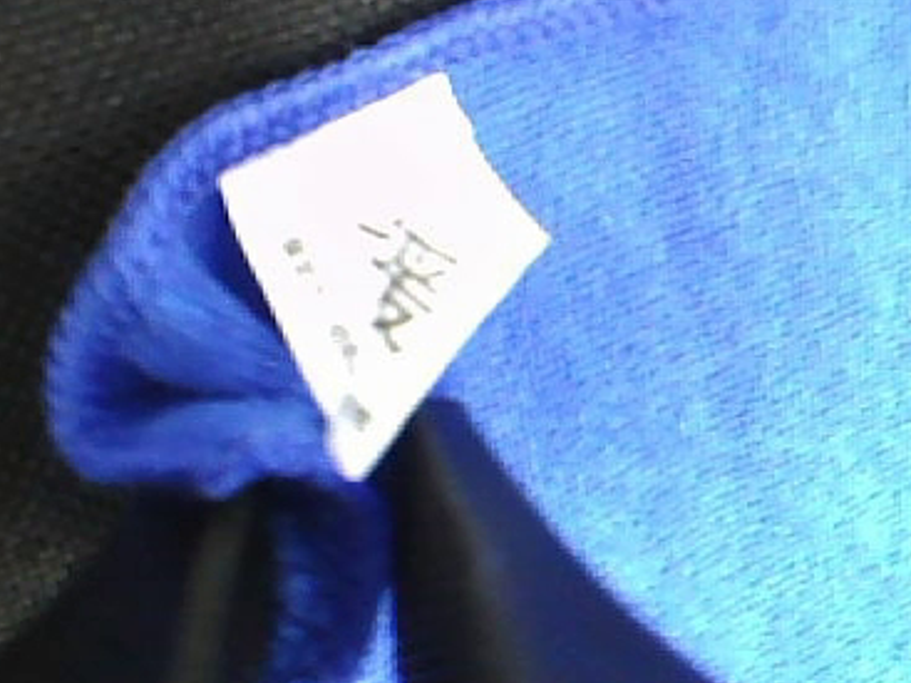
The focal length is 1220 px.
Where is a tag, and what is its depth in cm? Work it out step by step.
Pixel: (383, 237)
Opposite edges: (335, 122), (447, 363)
Size in the image = √((447 - 335)² + (363 - 122)²) = 266 px
Real size ≈ 2.4 cm
Distance from the camera = focal length × real size / size in the image = 1220 × 2.4 / 266 = 11.0 cm
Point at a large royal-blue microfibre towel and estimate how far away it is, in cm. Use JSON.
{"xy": [803, 378], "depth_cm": 13.7}
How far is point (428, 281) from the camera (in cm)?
11.0
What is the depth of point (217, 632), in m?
0.078
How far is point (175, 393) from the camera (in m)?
0.109
